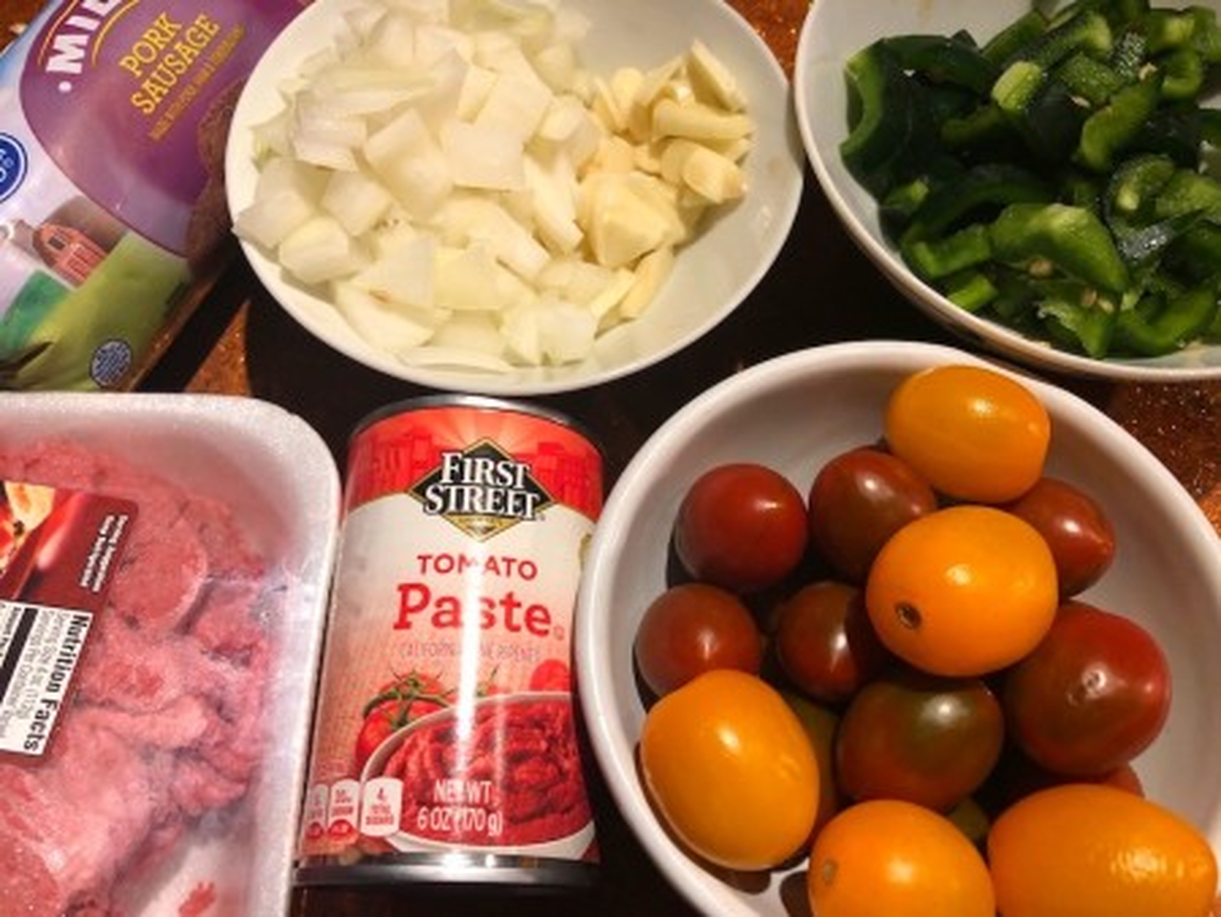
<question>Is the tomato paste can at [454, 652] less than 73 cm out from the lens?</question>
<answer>yep</answer>
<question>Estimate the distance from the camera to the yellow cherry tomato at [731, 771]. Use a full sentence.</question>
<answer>The image puts the yellow cherry tomato at [731, 771] at a depth of 31.4 cm.</answer>
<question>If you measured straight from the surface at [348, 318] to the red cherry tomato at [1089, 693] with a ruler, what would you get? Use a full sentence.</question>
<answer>The actual distance between the surface at [348, 318] and the red cherry tomato at [1089, 693] is close to 17.0 cm.</answer>
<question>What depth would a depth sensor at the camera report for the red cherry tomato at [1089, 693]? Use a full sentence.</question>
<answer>The range from the camera to the red cherry tomato at [1089, 693] is 31.7 cm.</answer>
